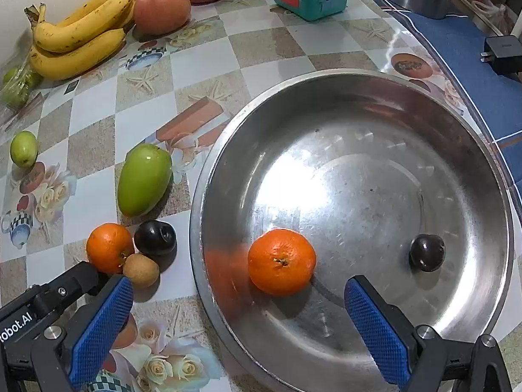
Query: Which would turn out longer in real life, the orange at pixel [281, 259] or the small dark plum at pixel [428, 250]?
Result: orange
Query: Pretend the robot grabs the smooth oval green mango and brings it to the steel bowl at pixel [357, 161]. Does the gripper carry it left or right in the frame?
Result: right
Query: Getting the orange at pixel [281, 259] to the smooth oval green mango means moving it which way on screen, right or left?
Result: left
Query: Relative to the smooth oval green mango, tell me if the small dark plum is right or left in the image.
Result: right
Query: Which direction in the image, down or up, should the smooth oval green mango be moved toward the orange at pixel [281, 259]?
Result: down
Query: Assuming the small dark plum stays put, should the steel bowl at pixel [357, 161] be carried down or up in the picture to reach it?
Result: down
